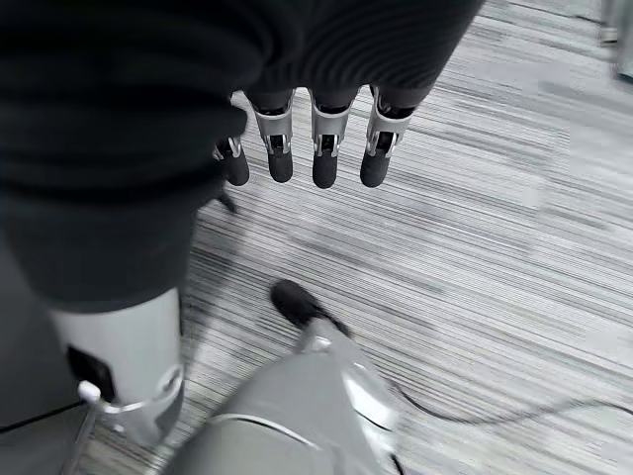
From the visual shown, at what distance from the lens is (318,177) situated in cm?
18.4

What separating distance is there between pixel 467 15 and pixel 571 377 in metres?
0.71

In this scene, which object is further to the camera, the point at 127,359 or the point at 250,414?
the point at 250,414

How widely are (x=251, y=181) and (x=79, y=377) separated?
675mm

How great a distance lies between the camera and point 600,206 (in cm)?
61.5

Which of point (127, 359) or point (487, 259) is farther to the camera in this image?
point (487, 259)

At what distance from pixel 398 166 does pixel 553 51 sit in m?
0.45

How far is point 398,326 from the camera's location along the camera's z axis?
1.985 ft

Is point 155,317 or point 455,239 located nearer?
point 155,317

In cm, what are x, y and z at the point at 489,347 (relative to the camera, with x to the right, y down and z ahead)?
(34.4, 17.5, 57.8)

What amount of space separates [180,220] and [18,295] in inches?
11.13

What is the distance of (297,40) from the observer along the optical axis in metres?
0.06

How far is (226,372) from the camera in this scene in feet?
2.04

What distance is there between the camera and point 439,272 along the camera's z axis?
620mm

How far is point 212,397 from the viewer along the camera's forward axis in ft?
2.02

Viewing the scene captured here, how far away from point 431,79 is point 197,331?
0.65 metres

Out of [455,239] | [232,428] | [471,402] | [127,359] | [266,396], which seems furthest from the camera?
[455,239]

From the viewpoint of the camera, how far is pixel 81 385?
0.239ft

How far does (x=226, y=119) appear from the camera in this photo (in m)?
0.06

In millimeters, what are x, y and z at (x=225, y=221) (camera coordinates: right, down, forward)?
(-171, -69, 700)

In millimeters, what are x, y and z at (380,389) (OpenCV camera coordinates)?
(88, 153, 350)

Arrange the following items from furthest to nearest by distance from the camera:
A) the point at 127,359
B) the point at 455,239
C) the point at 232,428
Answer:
the point at 455,239
the point at 232,428
the point at 127,359

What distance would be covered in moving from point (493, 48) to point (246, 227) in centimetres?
69.5
